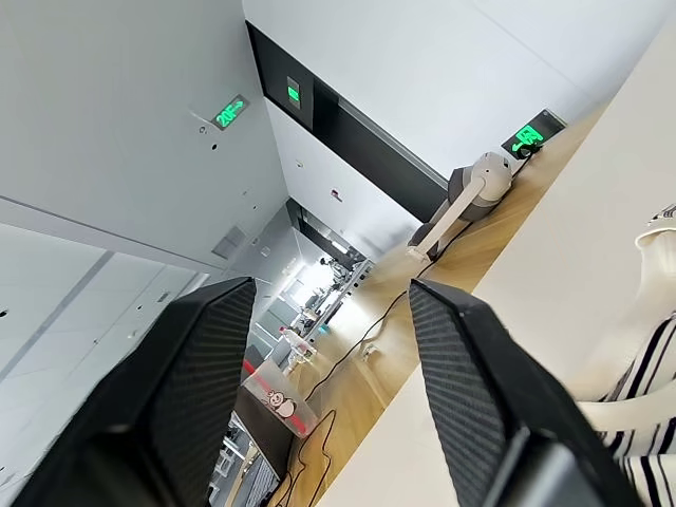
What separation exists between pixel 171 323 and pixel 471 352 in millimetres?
62

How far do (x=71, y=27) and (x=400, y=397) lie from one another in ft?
5.67

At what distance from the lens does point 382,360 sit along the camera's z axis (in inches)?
24.91

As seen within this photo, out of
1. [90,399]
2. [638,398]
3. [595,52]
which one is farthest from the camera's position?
[595,52]

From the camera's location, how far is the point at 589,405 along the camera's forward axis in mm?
185

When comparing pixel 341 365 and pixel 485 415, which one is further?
pixel 341 365

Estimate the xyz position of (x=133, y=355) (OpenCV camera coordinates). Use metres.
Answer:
(-0.039, 0.016, 0.061)

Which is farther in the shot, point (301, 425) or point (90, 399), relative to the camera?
point (301, 425)

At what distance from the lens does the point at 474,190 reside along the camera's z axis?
687 millimetres

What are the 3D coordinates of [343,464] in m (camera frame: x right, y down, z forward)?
(0.006, 0.273, 0.452)

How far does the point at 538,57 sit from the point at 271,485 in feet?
4.61

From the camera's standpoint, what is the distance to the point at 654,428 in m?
0.15

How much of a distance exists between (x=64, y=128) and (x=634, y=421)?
1984mm

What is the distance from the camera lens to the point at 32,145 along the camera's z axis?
1.34 m

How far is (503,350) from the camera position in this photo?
62 mm

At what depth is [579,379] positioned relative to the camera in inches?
8.22

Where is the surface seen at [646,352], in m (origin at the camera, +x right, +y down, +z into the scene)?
(0.175, 0.046, 0.181)

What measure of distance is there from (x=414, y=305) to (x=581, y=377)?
7.28 inches

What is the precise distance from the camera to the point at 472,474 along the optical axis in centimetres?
6.2

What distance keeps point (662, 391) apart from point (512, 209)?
1.702ft

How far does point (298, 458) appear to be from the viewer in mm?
639

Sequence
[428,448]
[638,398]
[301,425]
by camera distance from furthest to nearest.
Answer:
[301,425]
[428,448]
[638,398]

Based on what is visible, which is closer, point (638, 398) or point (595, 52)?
point (638, 398)
